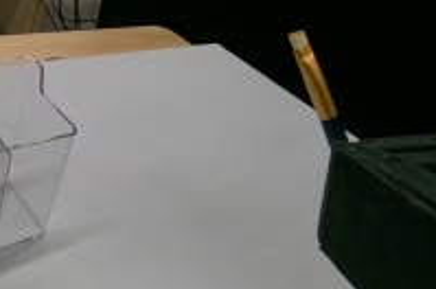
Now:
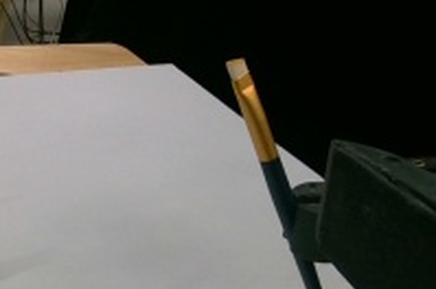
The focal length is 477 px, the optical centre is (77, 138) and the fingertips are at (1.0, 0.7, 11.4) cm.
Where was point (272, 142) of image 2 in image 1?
[332, 103]
